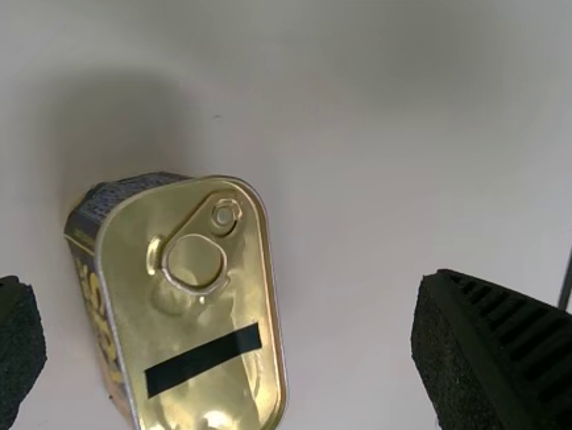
Does the spot at pixel (x=439, y=177) appear deeper in the image than the spot at pixel (x=195, y=396)? Yes or no?
Yes.

How far is the spot at pixel (x=484, y=219) from where the picture was taken? In mm, please. A rough figure will do.
311 mm.

Say the depth of the spot at pixel (x=460, y=408). In mm, please. A rough figure will do.
90 mm.

